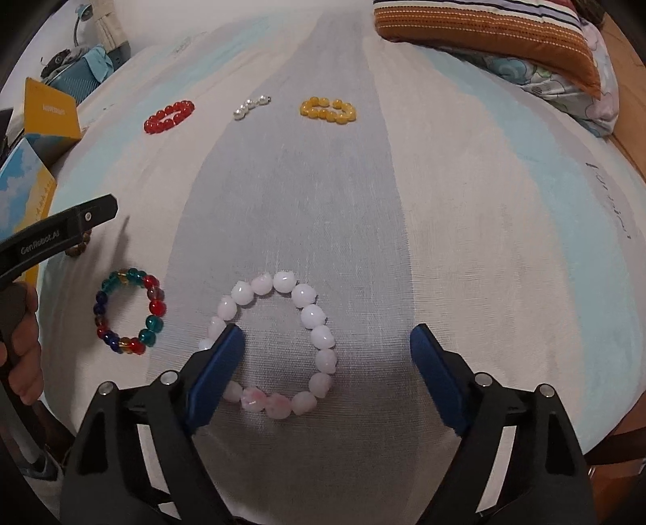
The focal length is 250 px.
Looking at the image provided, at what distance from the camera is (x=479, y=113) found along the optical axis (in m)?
0.230

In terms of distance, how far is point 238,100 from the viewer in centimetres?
23.0

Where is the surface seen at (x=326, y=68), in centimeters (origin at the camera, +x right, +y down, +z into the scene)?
(-0.6, -29.2, 28.9)

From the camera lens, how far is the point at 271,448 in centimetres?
9.0

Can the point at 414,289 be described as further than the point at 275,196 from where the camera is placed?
No

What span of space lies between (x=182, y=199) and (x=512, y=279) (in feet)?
0.762

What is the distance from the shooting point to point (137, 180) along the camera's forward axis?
6.72 inches

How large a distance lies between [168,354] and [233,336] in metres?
0.050

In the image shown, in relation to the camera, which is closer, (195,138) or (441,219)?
(441,219)

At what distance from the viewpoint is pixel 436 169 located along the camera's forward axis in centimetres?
16.8

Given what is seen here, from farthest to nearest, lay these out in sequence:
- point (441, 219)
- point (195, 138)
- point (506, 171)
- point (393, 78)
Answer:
point (393, 78) > point (195, 138) > point (506, 171) > point (441, 219)

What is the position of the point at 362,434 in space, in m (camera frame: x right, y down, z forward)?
(0.015, 0.078, 0.094)

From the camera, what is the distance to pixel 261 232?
0.466ft

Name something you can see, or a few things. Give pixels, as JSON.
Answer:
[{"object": "multicoloured glass bracelet", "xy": [129, 311]}, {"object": "pale pink bracelet", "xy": [309, 297]}]

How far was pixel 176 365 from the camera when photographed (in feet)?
0.347

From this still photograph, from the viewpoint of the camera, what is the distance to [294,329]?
118 mm

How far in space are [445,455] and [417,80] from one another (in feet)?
1.351

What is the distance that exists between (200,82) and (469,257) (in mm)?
462
